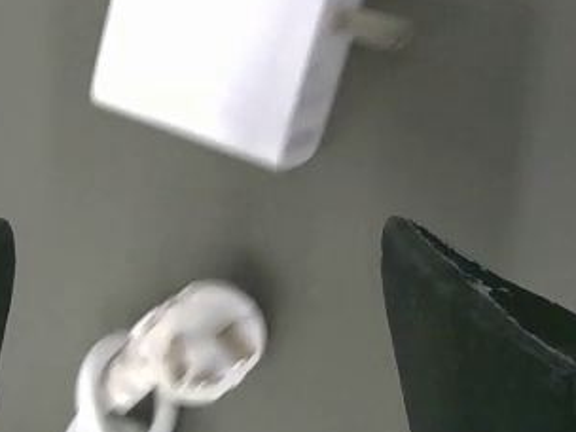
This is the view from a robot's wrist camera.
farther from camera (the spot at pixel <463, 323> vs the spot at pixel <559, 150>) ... the spot at pixel <559, 150>
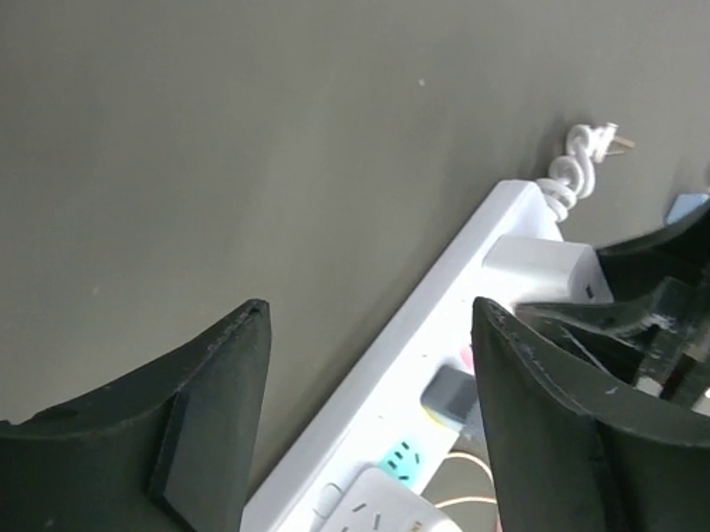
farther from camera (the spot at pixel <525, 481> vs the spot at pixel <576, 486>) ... the spot at pixel <525, 481>
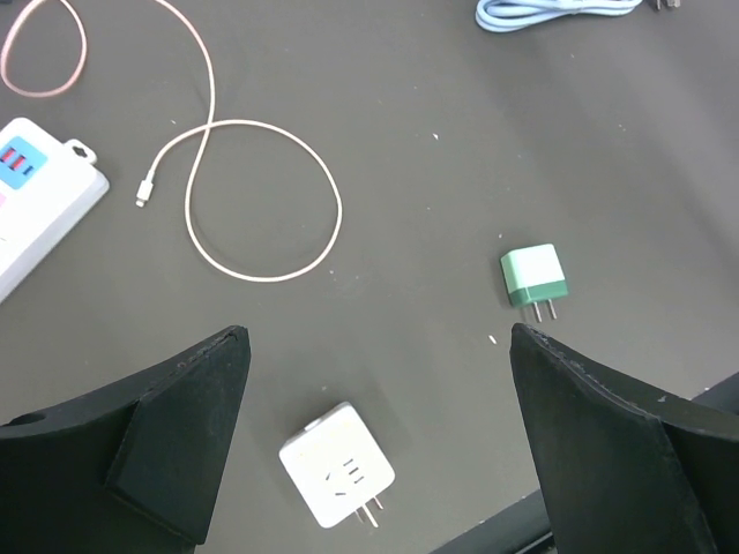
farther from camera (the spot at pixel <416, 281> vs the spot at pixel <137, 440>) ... the spot at pixel <416, 281>
